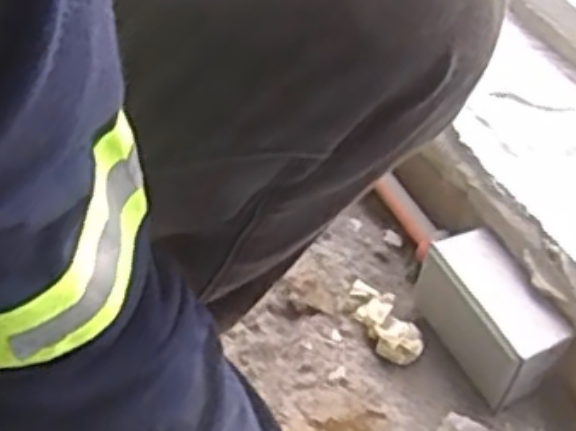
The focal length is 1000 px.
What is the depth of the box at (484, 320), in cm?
77.9
